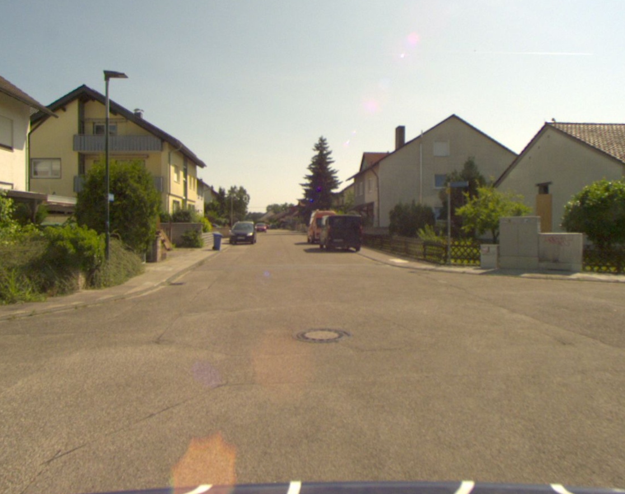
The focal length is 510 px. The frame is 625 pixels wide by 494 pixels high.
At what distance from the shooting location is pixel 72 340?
23.7ft

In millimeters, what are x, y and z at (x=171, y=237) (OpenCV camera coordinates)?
(-8574, -618, 30629)

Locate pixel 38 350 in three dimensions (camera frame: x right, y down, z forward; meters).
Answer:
(-3.69, 1.38, 6.78)

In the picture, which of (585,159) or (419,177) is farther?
(419,177)

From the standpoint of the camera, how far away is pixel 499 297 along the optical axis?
10.8 m

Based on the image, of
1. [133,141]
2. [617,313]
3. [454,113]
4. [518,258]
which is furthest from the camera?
[454,113]

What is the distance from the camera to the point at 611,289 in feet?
40.0

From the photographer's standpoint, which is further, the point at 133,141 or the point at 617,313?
the point at 133,141

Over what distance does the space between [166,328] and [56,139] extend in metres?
31.2

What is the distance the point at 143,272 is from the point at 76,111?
23961 mm

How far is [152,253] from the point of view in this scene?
18.7 m

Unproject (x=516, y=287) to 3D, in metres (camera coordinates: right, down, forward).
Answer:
(4.91, 0.95, 12.55)

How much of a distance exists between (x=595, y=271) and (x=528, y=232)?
6.68 feet

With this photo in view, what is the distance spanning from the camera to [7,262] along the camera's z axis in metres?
11.2

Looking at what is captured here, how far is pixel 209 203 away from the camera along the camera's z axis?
76.2 metres

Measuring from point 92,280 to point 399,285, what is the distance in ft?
24.1

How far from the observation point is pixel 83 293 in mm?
11267

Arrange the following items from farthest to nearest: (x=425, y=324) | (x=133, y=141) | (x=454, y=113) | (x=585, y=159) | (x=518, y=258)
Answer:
(x=454, y=113) > (x=133, y=141) > (x=585, y=159) > (x=518, y=258) > (x=425, y=324)

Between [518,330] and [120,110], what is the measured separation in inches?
1261

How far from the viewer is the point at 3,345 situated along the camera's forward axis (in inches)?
277

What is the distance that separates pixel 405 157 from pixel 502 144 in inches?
315

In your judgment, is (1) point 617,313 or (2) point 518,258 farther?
(2) point 518,258

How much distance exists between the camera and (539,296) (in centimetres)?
1086
